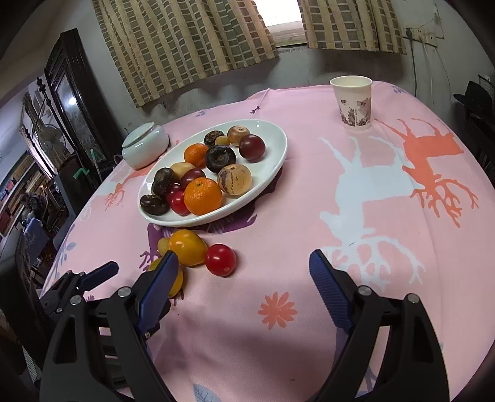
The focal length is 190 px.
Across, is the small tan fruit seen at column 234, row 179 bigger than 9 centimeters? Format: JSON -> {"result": false}
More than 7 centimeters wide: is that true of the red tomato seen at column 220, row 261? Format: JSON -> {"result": false}
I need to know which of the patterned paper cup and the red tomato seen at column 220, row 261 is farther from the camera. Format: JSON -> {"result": "patterned paper cup"}
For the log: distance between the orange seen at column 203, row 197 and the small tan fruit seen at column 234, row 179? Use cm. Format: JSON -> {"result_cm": 4.1}
